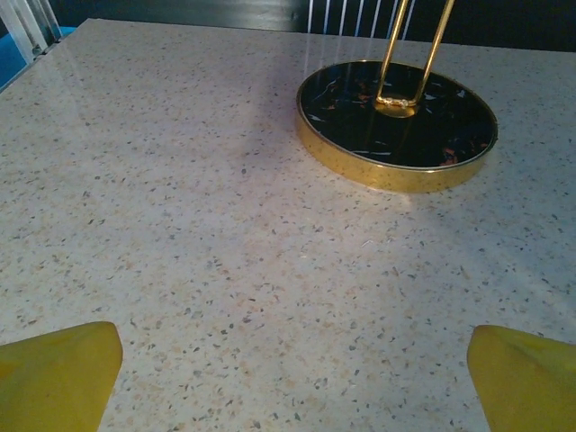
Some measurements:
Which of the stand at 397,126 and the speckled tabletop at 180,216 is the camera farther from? The stand
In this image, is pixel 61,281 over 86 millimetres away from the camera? Yes
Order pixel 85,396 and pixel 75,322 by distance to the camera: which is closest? Pixel 85,396
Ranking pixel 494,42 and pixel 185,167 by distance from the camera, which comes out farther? Pixel 494,42
